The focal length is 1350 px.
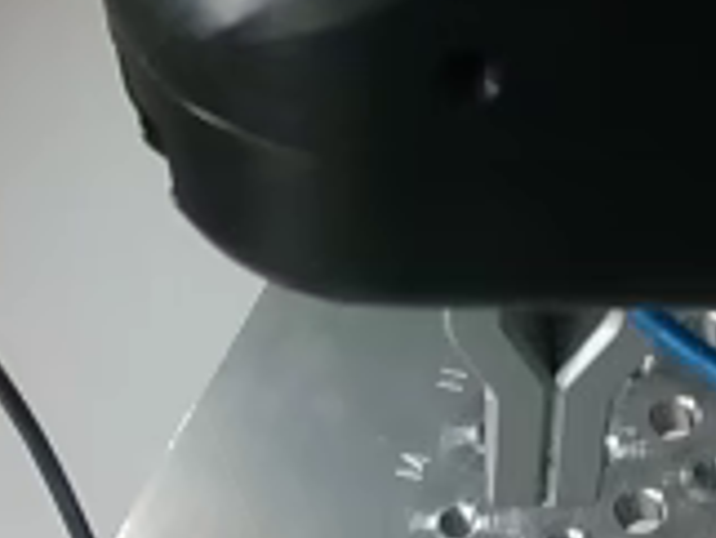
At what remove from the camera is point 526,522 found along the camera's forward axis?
0.226m

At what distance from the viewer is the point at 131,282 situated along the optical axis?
1332mm

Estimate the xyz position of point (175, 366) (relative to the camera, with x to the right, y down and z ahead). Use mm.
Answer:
(-166, 89, 1239)

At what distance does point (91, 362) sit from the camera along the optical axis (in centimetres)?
127.3

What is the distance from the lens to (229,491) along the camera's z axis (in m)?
0.250

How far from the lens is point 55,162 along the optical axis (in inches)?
58.83

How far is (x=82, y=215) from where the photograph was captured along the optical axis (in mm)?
1423

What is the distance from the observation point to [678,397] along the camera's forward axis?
235 millimetres

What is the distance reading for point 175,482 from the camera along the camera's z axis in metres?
0.254

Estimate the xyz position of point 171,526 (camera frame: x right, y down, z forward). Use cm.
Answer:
(-3.4, 4.7, 24.8)

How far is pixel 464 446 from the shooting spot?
24.1cm

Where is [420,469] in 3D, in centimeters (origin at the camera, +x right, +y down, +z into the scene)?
(1.1, 3.6, 24.1)

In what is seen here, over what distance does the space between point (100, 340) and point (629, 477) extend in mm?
1100
